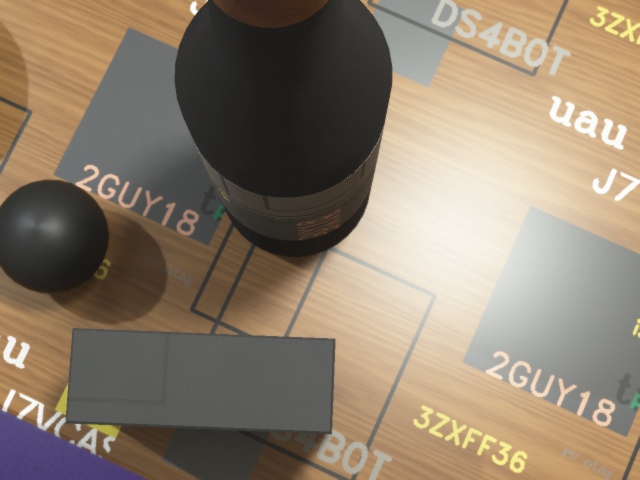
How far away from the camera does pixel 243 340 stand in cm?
35.7

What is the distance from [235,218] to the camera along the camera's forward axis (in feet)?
1.310

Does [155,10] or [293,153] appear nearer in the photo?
[293,153]

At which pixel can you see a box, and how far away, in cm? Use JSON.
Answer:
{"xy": [201, 381], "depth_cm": 35.5}

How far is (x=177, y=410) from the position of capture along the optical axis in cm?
35.3

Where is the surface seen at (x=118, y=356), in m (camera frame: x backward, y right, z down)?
(-0.356, -0.065, 0.037)

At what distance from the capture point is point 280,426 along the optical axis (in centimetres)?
35.2

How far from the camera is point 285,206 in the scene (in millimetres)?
335

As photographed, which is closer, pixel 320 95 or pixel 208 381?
pixel 320 95

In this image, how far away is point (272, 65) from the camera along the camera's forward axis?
24.9cm

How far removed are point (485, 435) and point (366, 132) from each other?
0.562 ft

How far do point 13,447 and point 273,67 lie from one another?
1198 millimetres

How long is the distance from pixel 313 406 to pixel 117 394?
6.3 cm

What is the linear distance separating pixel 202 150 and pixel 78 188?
4.53 inches

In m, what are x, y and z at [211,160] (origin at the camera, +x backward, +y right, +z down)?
(-0.311, -0.031, -0.022)

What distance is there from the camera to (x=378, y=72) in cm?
29.2

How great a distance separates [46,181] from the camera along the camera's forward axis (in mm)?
409

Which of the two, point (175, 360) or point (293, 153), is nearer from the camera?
point (293, 153)
